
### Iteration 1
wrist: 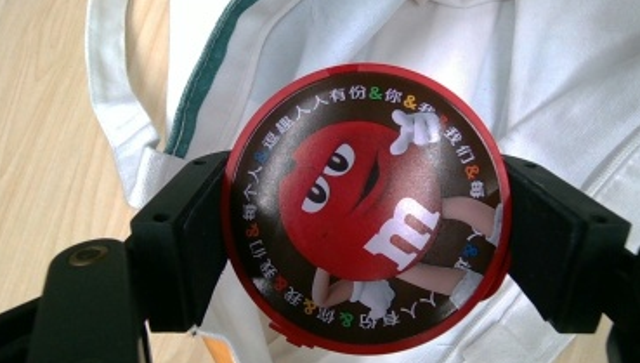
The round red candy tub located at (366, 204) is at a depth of 73mm.

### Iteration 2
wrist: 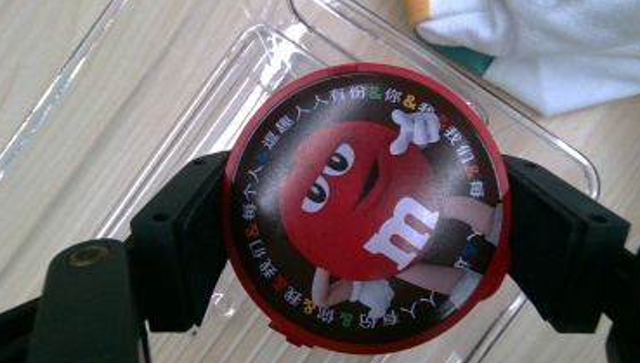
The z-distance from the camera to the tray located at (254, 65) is 198mm.
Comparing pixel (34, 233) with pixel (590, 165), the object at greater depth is pixel (34, 233).
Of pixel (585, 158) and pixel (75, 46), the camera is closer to pixel (585, 158).
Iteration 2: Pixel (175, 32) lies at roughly 205mm from the camera.

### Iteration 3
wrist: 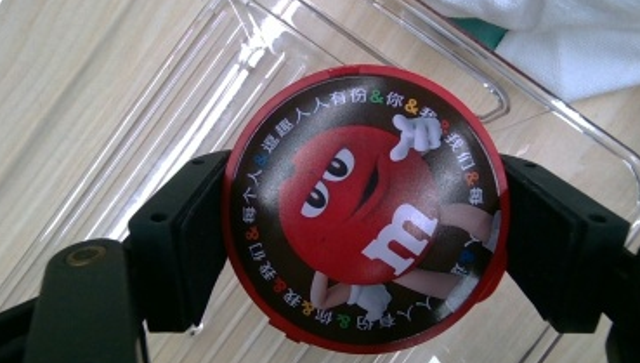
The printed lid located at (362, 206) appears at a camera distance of 74mm.

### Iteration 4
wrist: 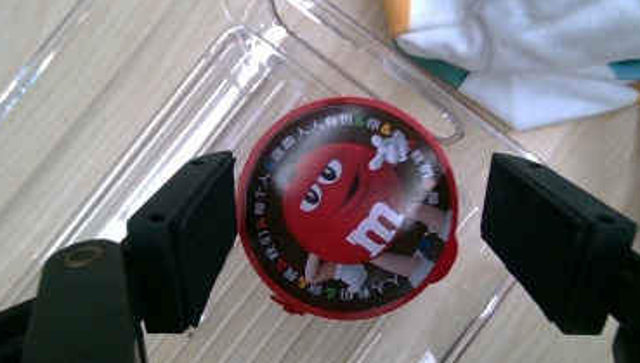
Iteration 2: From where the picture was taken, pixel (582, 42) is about 126mm away.
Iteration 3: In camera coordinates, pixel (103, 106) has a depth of 174mm.
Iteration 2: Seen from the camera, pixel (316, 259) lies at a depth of 75mm.
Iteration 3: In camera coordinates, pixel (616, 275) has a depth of 64mm.
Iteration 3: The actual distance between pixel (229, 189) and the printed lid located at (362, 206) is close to 27mm.
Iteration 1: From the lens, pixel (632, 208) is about 167mm away.
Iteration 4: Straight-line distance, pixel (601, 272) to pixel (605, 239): 7mm.
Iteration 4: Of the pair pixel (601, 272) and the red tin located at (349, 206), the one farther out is the red tin located at (349, 206).
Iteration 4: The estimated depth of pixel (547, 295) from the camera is 77mm.
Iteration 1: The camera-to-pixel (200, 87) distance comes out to 153mm.
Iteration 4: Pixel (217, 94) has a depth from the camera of 196mm.
